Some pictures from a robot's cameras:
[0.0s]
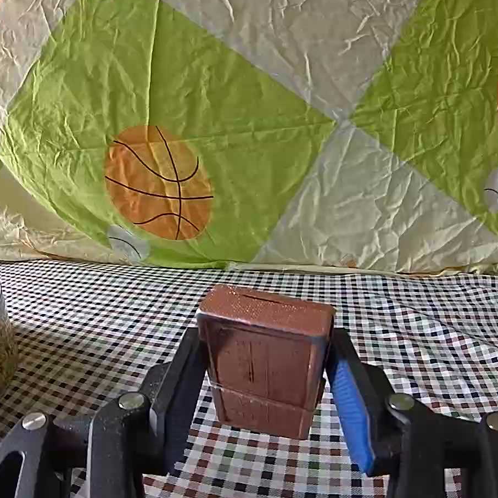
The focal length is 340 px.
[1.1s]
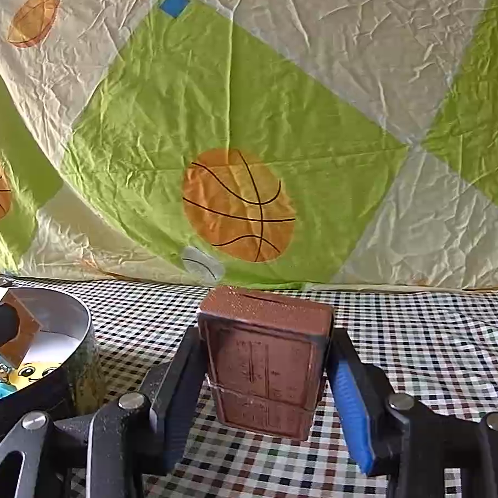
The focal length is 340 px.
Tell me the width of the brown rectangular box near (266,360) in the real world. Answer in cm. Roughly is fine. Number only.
4

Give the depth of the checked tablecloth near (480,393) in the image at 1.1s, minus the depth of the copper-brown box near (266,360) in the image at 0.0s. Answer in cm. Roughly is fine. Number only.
13

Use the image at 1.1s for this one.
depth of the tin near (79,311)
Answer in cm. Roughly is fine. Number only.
30

